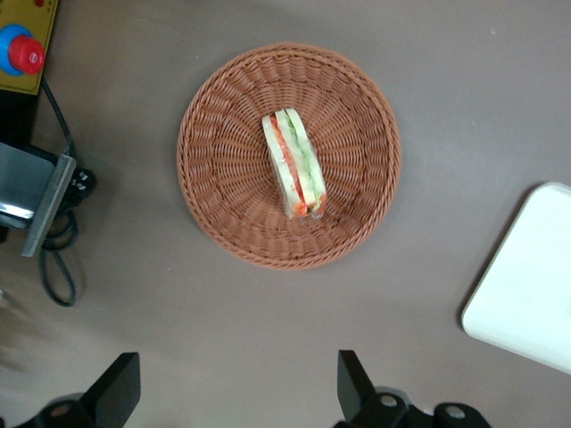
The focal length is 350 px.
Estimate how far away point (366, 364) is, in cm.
58.4
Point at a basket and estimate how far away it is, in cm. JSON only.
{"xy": [223, 206], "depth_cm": 50.3}
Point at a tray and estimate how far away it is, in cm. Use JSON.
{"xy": [527, 294], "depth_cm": 55.1}
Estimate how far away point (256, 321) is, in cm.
56.7
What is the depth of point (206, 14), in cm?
46.4
